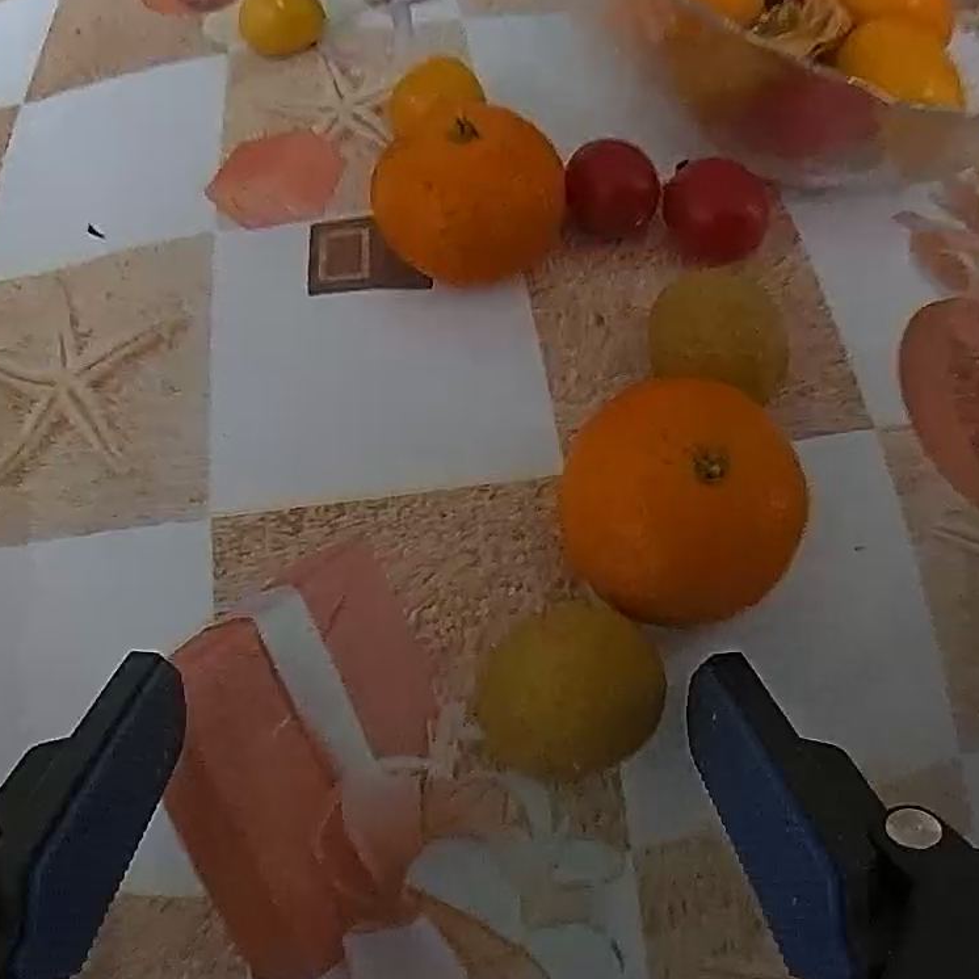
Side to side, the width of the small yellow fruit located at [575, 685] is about 1 inch.
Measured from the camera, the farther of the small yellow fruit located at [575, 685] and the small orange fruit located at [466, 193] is the small orange fruit.
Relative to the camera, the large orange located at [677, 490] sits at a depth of 4 inches.
